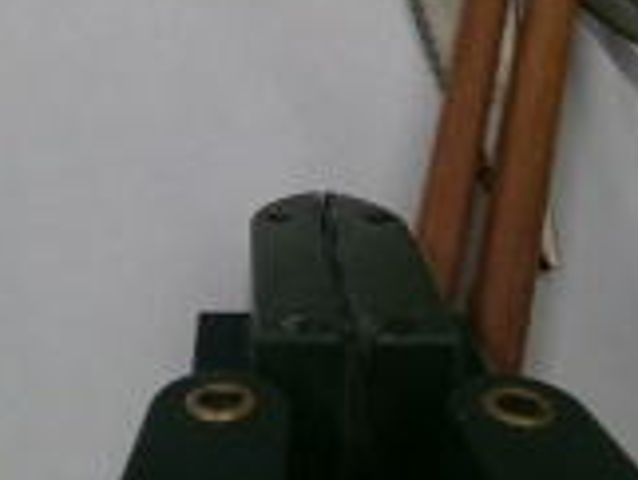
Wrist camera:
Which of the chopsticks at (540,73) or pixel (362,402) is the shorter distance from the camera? pixel (362,402)
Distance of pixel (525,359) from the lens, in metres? 0.118 m
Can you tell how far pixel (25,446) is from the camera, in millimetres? 117 mm
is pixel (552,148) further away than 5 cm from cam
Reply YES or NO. YES
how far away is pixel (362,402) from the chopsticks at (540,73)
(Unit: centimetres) 7.3 cm
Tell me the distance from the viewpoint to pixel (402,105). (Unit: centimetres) 13.6 cm
